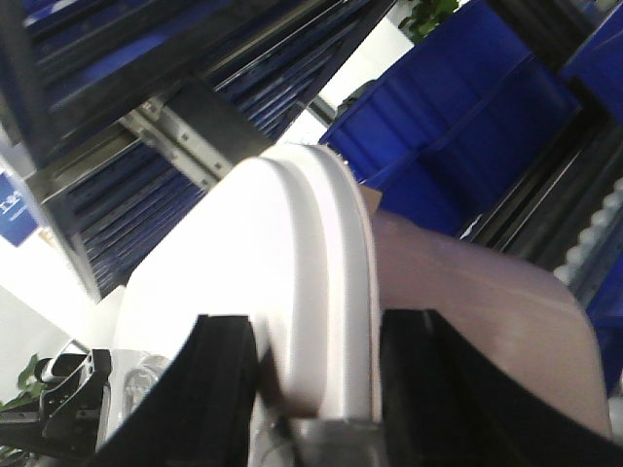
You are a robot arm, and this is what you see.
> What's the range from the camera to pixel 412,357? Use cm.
9.4 centimetres
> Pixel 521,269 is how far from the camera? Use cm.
19.3 centimetres
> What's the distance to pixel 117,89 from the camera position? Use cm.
42.4 centimetres
